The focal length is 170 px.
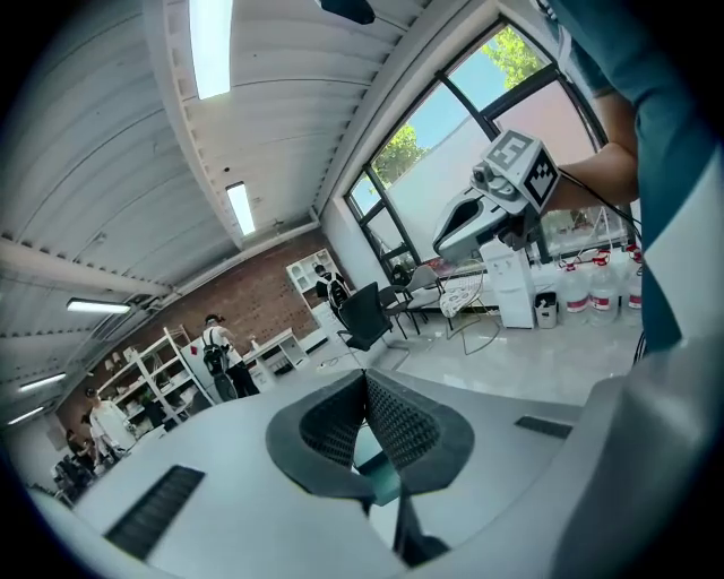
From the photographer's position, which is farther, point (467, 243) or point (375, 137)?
point (375, 137)

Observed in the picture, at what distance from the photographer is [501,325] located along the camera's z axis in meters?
1.578

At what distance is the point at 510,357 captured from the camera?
3.792ft

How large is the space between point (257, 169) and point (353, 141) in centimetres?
137.6

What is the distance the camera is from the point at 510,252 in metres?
1.173

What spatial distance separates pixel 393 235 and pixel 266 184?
235.5 cm

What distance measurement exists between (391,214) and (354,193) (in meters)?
1.152

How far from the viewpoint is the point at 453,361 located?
5.071 ft

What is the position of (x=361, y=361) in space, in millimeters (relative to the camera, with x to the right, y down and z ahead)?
(-33, 1149, 2457)

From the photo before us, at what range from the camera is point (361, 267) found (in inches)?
154.82

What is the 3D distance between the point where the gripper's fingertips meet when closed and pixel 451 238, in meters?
0.196

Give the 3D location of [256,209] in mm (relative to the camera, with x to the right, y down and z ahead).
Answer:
(-1927, -1363, 2632)

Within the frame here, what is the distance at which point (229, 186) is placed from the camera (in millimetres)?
1407

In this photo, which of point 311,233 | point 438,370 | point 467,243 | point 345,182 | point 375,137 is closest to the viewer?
point 467,243

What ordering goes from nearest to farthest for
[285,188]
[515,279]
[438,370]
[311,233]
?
1. [515,279]
2. [438,370]
3. [285,188]
4. [311,233]

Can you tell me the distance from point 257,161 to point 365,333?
8.246 feet

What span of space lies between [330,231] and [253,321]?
279.3 cm

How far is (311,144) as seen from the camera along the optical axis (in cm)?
191.8

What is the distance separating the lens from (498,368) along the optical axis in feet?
3.789

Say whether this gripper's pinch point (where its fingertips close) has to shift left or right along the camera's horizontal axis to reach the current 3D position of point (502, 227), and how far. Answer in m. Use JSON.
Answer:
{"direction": "right", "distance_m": 0.184}

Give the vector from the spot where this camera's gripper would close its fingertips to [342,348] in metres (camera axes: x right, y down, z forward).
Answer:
(-0.428, 1.193, 3.115)

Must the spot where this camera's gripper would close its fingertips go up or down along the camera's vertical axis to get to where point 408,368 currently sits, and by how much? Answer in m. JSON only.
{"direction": "down", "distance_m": 0.892}

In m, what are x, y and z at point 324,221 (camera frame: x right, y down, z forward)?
(-0.994, -1.626, 4.096)

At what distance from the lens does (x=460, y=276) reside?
8.027ft

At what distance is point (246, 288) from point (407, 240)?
3.533m

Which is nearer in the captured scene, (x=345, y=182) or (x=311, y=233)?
(x=345, y=182)

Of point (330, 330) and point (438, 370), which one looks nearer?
point (438, 370)
